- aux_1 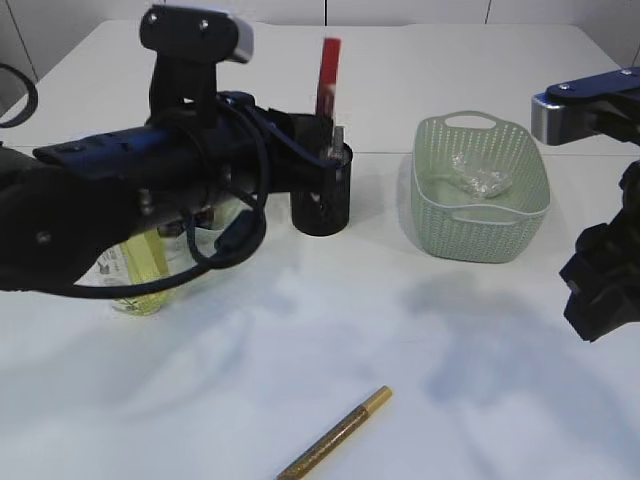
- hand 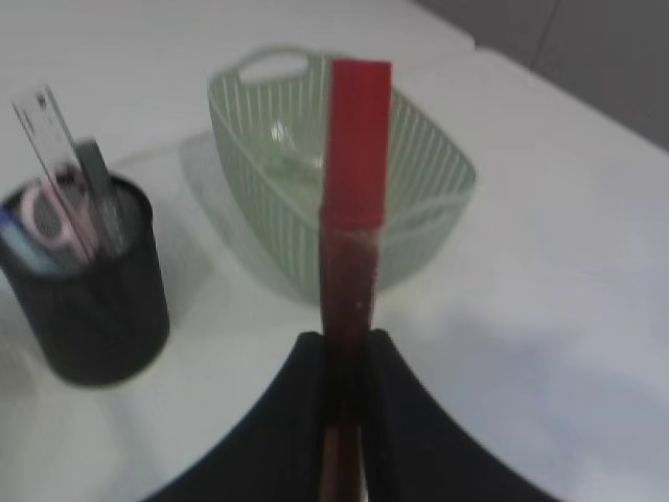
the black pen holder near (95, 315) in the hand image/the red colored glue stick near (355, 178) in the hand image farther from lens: the black pen holder
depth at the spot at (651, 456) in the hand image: 34.1 cm
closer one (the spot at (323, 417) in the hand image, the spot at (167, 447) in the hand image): the spot at (323, 417) in the hand image
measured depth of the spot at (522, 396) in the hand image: 36.3 cm
